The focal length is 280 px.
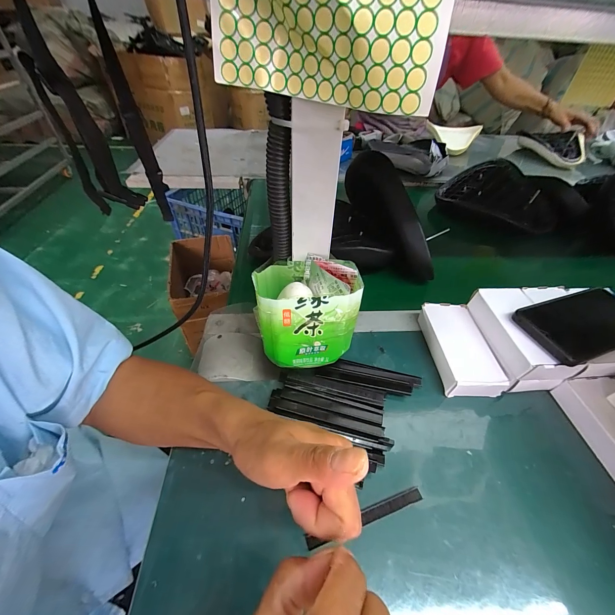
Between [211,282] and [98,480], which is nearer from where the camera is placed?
[98,480]

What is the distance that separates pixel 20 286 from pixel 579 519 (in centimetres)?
52.7

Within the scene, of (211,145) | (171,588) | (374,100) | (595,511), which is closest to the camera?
(374,100)

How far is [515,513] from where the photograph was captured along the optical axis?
9.92 inches

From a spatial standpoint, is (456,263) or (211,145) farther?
(211,145)

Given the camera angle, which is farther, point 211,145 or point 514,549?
point 211,145

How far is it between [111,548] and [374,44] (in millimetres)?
534

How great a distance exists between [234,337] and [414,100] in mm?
312

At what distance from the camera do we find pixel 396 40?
0.151m

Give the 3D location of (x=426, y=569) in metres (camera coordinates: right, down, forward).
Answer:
(0.096, 0.212, 0.224)

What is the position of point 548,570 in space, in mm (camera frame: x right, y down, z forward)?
(197, 215, 225)

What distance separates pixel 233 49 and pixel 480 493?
411 mm

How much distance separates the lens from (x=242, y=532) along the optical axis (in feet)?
0.769

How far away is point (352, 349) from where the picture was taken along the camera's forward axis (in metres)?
0.368

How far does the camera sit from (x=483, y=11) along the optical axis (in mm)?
203

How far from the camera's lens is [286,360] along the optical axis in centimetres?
29.0

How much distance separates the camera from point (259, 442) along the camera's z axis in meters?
0.172

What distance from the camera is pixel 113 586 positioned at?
0.309m

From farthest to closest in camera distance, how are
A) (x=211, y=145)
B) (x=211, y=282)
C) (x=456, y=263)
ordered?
(x=211, y=282) > (x=211, y=145) > (x=456, y=263)

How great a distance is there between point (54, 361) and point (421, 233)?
47.0cm

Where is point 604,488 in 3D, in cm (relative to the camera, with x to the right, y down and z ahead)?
(29.3, 17.9, 27.2)

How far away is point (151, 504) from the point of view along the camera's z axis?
36.3 centimetres

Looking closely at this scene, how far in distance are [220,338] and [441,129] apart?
1.401 meters
